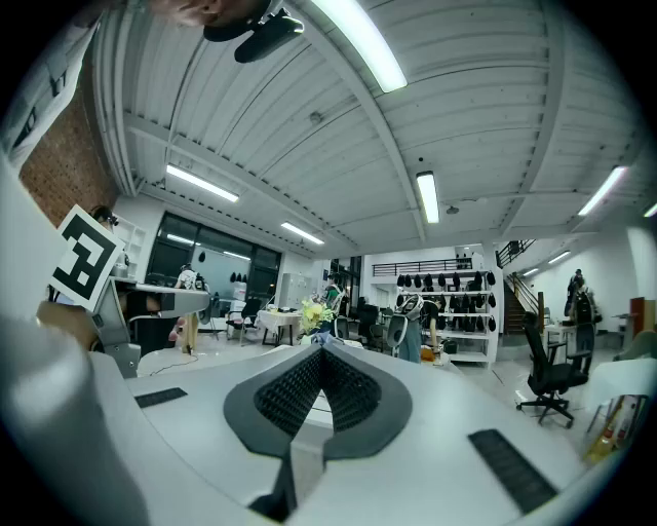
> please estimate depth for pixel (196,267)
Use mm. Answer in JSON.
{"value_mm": 3040}
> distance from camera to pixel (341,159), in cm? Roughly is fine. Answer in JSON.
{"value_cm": 175}
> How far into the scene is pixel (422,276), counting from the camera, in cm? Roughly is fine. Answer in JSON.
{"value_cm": 288}
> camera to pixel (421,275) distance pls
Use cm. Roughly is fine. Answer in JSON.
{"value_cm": 289}
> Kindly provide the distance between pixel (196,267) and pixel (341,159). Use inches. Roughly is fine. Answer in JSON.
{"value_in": 147}
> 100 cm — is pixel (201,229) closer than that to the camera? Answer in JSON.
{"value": false}
